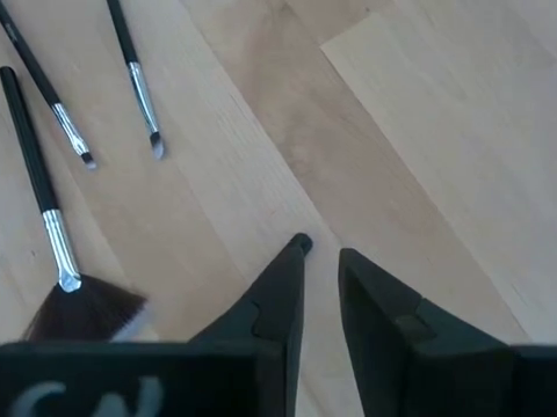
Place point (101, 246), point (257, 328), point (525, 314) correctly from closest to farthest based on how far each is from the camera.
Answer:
point (257, 328) < point (525, 314) < point (101, 246)

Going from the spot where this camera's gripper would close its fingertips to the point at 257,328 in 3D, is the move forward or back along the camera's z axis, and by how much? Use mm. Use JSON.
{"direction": "back", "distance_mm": 46}

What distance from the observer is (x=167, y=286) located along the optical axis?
177 mm

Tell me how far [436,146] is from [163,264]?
5.62 inches

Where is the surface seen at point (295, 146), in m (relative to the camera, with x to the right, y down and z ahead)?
(0.008, -0.030, 0.185)

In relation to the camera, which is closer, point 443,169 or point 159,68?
point 443,169

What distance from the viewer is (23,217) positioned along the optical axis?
18.8 cm

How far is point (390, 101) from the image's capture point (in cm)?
18.6

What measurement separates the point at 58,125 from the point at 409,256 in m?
0.187

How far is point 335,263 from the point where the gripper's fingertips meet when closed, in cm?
6.6

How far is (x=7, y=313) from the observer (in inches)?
7.07

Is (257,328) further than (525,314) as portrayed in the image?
No

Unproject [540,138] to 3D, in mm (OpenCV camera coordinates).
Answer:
(126, -34, 176)

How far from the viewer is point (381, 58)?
190 mm

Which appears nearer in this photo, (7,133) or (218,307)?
(218,307)

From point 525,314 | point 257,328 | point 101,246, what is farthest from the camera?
point 101,246

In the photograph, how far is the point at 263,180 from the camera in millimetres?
183

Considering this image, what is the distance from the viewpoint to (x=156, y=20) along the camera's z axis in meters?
0.204

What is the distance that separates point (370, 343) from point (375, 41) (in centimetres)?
16.5

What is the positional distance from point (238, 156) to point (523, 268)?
142mm

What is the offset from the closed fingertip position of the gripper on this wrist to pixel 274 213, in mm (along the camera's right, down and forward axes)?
(-16, -16, 71)

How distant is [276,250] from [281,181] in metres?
0.034

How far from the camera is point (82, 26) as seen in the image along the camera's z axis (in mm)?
206

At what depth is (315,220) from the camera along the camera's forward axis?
17.7cm

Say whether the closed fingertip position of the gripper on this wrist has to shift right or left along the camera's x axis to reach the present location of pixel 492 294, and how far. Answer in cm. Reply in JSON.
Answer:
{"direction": "right", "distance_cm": 8.2}

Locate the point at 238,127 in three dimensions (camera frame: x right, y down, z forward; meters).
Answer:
(-0.020, -0.040, 0.189)

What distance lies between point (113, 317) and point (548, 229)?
204mm
